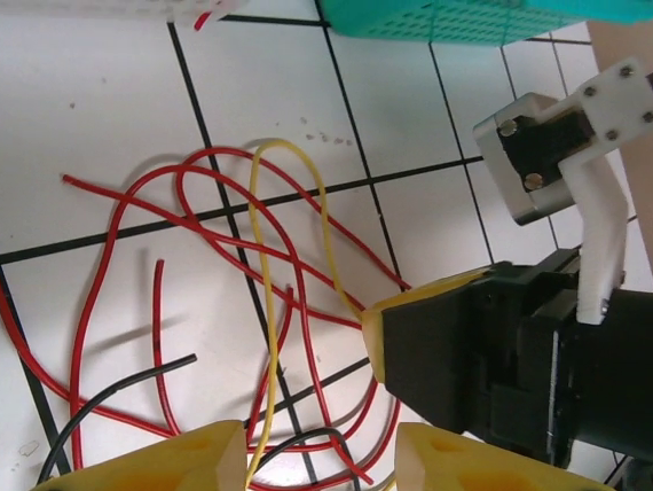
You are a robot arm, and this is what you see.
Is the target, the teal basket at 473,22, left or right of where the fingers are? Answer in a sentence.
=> Aligning the TCP with the teal basket at 473,22 requires a shift to the right.
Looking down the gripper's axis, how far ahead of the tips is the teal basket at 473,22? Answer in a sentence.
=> Depth-wise, along the approach, the teal basket at 473,22 lies in front of the fingers by 259 mm.
